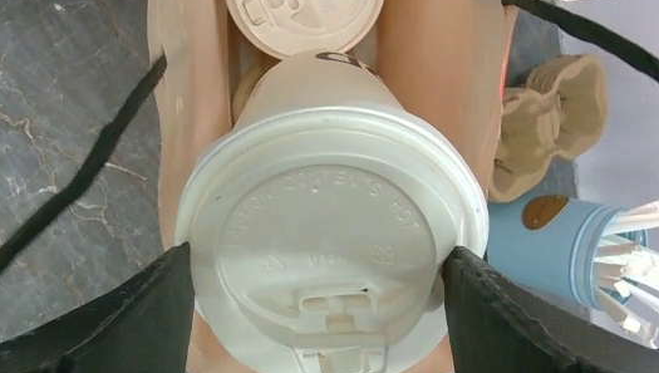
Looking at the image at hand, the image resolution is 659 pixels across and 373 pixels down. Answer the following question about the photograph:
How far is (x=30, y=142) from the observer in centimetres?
36.5

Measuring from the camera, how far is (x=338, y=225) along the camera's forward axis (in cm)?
13.5

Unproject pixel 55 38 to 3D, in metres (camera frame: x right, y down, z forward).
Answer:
(-0.185, -0.100, 0.365)

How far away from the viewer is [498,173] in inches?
22.32

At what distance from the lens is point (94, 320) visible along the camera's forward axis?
0.091 metres

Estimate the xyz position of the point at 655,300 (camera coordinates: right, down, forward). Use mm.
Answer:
(319, 112, 527)

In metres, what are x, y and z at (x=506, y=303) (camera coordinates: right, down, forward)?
(0.033, 0.022, 0.101)

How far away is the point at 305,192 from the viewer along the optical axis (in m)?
0.131

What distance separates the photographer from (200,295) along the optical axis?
14.4 cm

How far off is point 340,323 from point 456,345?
0.033 metres

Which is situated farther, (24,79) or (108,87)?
(108,87)

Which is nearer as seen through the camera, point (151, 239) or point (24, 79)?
point (24, 79)

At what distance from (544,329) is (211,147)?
0.086 m

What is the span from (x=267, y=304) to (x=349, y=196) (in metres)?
0.038

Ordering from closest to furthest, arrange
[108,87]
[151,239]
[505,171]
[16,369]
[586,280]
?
[16,369] → [108,87] → [151,239] → [586,280] → [505,171]

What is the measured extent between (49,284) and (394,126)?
1.125ft

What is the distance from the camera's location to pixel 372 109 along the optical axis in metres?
0.129

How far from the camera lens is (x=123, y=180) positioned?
0.403 m

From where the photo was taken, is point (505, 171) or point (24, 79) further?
point (505, 171)

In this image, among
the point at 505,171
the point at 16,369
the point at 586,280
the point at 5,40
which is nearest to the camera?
the point at 16,369

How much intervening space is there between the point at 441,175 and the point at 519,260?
1.554ft

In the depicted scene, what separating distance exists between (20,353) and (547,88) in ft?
1.875

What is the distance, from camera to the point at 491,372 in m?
0.103
